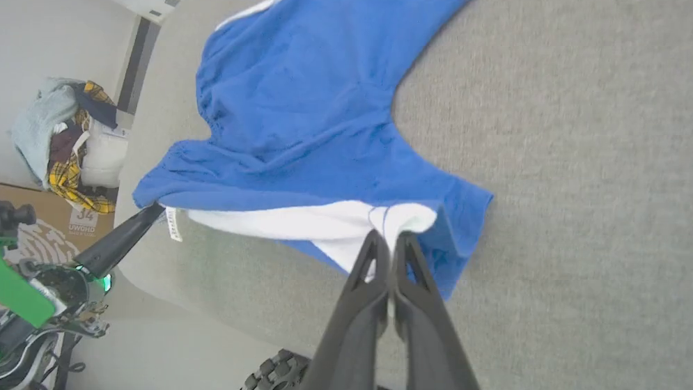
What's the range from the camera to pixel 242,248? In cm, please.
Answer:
34.1 centimeters.
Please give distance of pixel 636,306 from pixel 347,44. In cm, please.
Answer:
24.6 centimeters.
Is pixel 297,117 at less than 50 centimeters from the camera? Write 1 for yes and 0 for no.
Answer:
1
